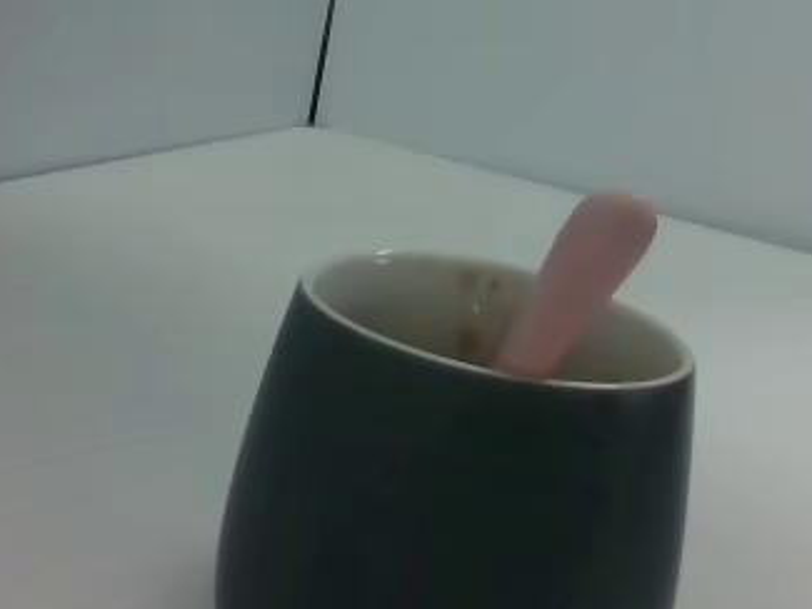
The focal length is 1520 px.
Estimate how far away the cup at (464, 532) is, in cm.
29.6
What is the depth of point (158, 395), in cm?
47.6
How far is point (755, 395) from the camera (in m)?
0.566
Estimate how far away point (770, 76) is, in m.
0.815
